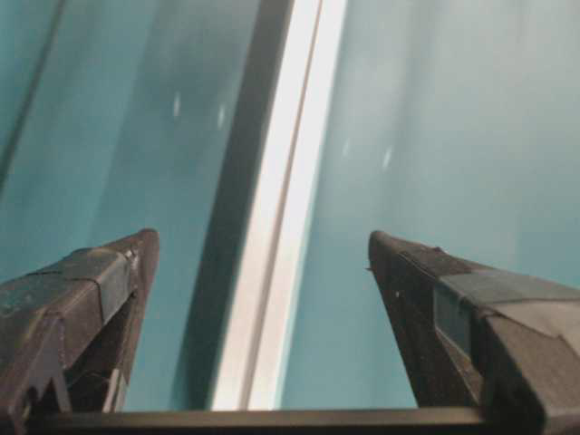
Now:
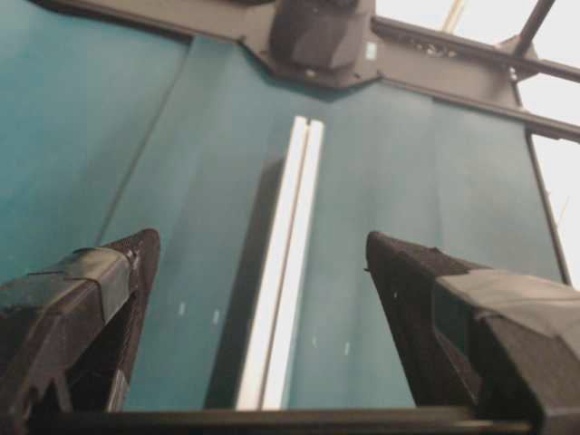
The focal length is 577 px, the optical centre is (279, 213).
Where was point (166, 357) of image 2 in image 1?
[155, 189]
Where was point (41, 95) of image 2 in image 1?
out of view
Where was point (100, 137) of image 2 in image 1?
out of view
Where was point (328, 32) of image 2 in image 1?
out of view
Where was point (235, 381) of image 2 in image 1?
[243, 219]
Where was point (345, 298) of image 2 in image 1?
[388, 106]
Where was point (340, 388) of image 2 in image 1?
[374, 226]
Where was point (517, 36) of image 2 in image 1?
out of view
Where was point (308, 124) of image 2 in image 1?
out of view
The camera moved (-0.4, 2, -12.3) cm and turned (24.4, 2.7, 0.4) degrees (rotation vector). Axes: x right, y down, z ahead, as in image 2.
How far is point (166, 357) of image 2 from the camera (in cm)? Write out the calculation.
Same point in image 1: (155, 189)
Lens distortion: small
With the camera's turn undone = (155, 189) rotated by (-24.4, -2.7, -0.4) degrees = (116, 449)
Shift in y = 449 − 357 = 92 px
Pixels from centre = 449 − 213 = 236 px
Depth = (focal length × move down − pixels from centre × move ahead) / shift = (577 × 2 − 236 × (-12.3)) / 92 = (1154 − (-2902.8)) / 92 = 4056.8 / 92 = 44.1 cm
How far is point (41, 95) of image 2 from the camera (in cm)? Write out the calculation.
Same point in image 1: out of view, so can't triangulate
Estimated depth ≈ 61.7 cm
